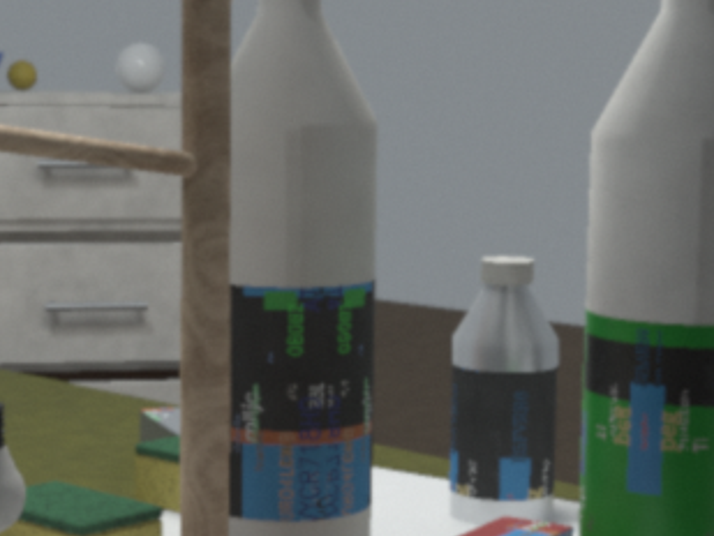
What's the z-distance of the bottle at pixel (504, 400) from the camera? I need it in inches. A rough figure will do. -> 42
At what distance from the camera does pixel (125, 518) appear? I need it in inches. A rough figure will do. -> 37
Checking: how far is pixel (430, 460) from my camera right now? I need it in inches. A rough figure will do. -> 49
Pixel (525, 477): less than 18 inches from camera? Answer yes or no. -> no
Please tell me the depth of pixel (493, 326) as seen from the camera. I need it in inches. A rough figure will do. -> 42
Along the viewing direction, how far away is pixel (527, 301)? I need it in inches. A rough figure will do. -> 42
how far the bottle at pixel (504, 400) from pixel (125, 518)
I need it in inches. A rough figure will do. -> 9
